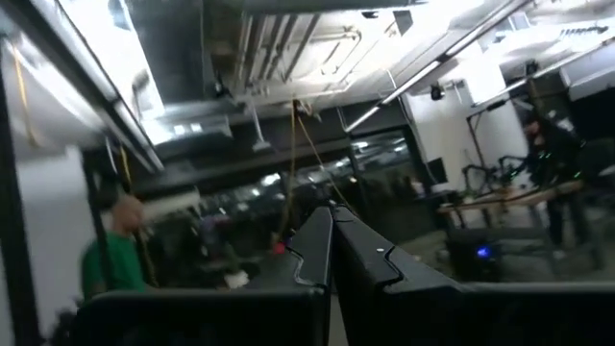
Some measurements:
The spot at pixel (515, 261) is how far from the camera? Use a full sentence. The spot at pixel (515, 261) appears at a camera distance of 3.18 meters.
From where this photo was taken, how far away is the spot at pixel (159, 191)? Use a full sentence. The spot at pixel (159, 191) appears at a camera distance of 4.05 meters.
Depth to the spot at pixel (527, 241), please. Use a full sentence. The spot at pixel (527, 241) is at a depth of 3.07 meters.
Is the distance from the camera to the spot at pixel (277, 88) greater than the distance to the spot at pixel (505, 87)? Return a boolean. false
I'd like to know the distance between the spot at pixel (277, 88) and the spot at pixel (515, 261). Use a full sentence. Between the spot at pixel (277, 88) and the spot at pixel (515, 261), the distance is 3.11 meters.
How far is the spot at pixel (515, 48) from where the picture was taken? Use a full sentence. From the lens, the spot at pixel (515, 48) is about 3.96 meters away.
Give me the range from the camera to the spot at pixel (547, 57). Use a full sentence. Along the camera's viewing axis, the spot at pixel (547, 57) is 4.07 meters out.
